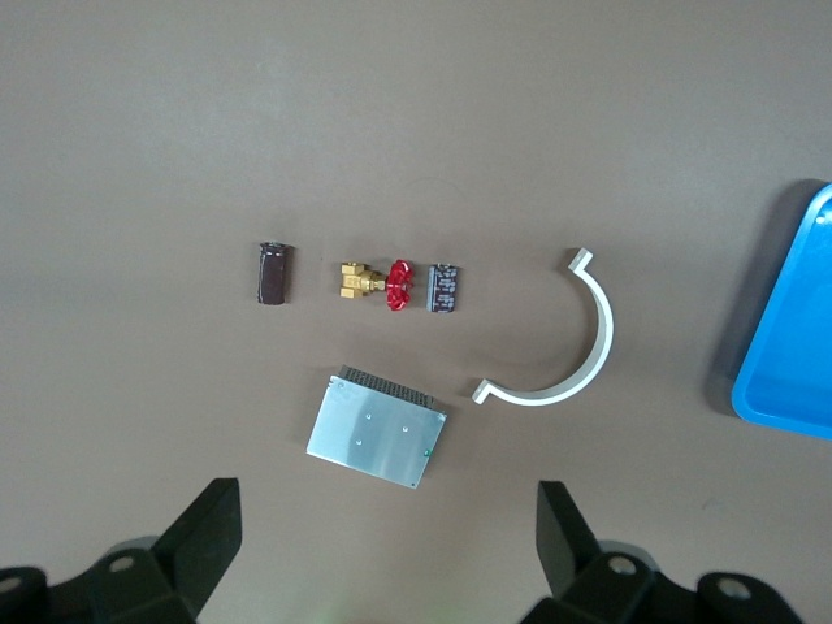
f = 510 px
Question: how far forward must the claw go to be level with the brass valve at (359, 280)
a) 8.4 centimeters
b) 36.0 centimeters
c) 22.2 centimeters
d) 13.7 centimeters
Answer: b)

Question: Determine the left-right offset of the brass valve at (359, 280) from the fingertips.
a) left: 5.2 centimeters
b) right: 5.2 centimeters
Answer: a)

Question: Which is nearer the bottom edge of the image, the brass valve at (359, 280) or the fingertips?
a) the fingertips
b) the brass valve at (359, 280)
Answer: a)

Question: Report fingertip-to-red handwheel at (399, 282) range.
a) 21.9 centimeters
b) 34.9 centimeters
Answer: b)

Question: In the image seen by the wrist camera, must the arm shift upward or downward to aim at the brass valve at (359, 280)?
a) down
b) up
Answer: b)

